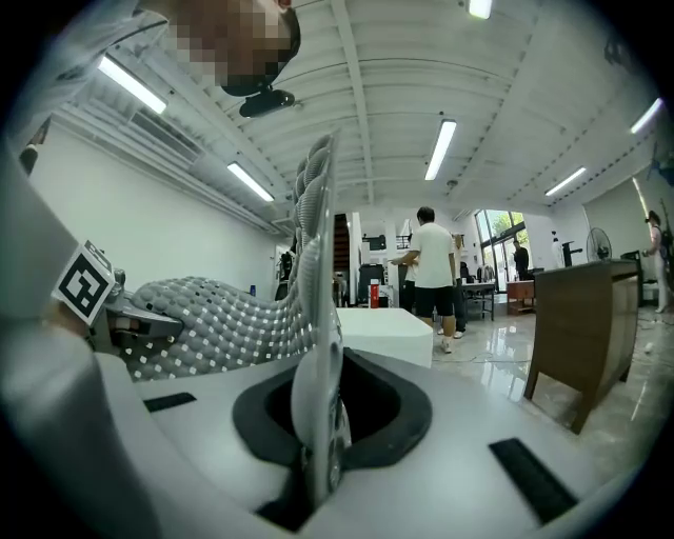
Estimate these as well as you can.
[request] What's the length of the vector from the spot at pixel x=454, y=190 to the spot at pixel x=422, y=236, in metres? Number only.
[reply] 2.444
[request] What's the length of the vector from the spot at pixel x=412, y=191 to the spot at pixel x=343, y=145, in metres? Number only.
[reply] 1.911
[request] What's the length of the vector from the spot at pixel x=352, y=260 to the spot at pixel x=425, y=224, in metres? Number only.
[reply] 2.374
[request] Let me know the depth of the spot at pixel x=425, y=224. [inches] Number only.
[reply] 62.8
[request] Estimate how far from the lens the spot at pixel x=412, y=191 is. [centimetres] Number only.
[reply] 314.4
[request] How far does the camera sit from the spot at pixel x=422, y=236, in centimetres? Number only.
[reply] 154.2
